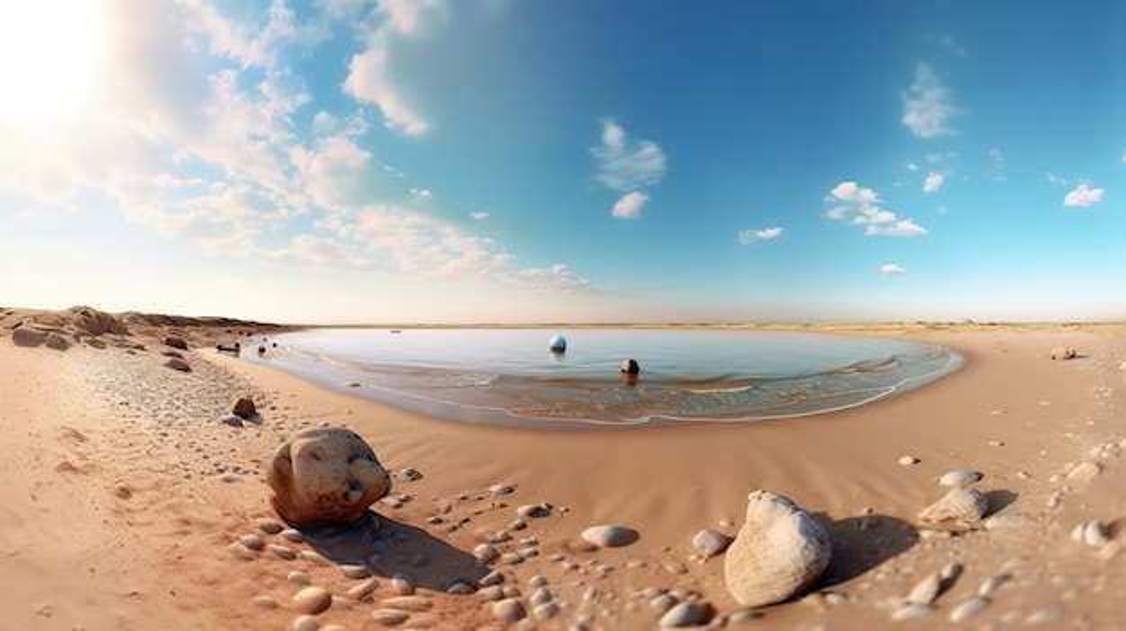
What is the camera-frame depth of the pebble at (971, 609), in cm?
285.4
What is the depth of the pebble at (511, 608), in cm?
421.1
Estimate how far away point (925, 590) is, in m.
3.252
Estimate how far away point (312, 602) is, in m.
4.156
